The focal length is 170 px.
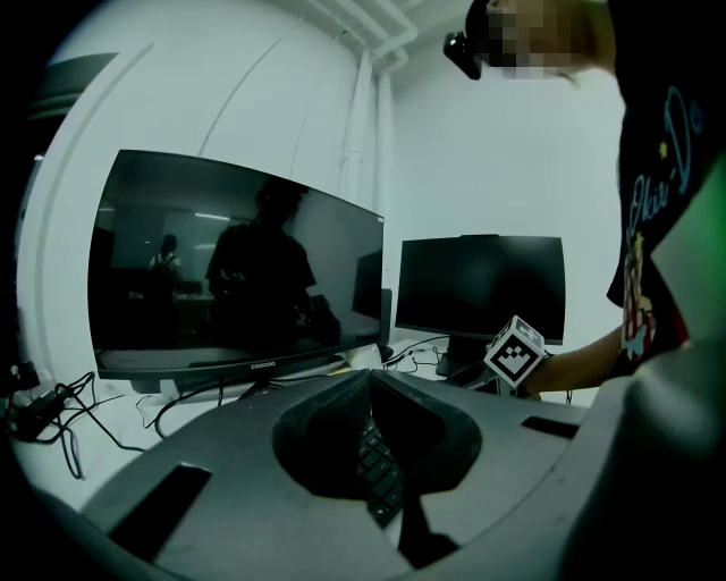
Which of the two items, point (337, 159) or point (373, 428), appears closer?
point (373, 428)

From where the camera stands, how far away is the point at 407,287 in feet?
1.96

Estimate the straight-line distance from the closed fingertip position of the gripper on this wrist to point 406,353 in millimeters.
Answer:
597

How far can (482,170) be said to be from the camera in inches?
22.97

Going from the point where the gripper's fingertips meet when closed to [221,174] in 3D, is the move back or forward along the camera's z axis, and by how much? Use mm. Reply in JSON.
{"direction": "forward", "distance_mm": 96}

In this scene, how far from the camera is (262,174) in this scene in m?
0.25

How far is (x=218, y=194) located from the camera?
0.686 feet

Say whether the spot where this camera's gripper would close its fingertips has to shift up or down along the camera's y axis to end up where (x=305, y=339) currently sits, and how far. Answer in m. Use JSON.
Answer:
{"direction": "down", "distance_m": 0.052}

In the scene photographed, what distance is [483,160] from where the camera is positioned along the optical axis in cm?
57.6

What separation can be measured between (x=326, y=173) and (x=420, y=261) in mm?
518

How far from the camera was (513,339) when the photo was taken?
19.1cm

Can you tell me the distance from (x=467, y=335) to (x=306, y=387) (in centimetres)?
54.5

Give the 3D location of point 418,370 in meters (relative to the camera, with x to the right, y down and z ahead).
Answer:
(0.168, 0.264, 0.510)

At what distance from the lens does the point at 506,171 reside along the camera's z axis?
0.52m

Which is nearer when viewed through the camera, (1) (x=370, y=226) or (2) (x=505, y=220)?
(1) (x=370, y=226)

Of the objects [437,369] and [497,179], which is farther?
[497,179]

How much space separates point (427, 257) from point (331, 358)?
459mm

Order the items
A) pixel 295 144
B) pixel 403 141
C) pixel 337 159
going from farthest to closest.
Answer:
pixel 403 141, pixel 337 159, pixel 295 144

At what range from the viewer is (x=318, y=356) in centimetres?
35.2

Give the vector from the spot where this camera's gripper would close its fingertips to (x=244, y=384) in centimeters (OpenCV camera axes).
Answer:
(-28.7, 16.6, 20.6)

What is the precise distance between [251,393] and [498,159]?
1.18 metres

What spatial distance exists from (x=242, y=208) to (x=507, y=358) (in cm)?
47.7

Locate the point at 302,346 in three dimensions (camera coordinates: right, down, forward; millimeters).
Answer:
(-129, 118, 328)

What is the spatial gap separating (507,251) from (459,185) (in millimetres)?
412

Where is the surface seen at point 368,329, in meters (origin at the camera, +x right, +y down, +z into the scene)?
(0.006, 0.110, 0.452)

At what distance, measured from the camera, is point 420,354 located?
2.091ft

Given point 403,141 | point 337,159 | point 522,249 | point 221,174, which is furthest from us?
point 403,141
